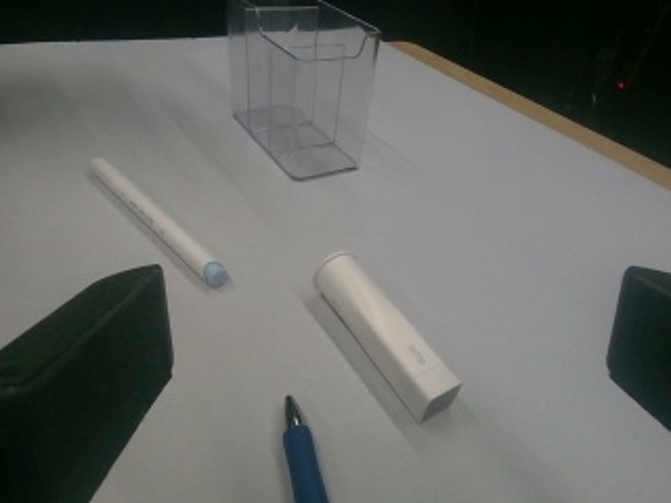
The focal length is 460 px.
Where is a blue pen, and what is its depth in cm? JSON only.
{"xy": [302, 464], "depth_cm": 16.5}
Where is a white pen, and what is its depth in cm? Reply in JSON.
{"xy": [175, 235], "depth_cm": 25.3}
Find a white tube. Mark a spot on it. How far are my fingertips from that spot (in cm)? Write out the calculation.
Where the fingertips would meet: pixel (373, 277), depth ≈ 11.2 cm
White tube: pixel (424, 384), depth ≈ 18.5 cm
Ahead = object depth - fingertip depth = 18.5 - 11.2 = 7.3 cm
Right of the fingertips ≈ 2.7 cm
Down from the fingertips ≈ 4.8 cm
Distance = √(ahead² + right² + down²) = √(7.3² + 2.7² + 4.8²) = 9.1 cm
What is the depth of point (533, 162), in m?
0.400
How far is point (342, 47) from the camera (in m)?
0.285
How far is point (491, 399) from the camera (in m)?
0.207
